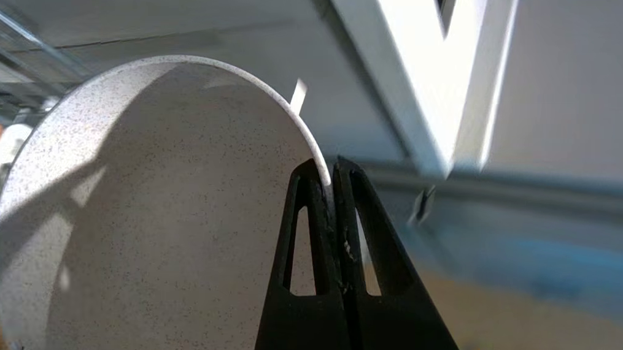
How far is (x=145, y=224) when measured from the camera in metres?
0.177

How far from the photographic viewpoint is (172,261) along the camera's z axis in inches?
6.92

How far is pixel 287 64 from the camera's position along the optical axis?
1.301 ft

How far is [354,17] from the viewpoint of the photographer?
12.03 inches

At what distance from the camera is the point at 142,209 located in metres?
0.177

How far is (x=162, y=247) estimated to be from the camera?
0.177 metres
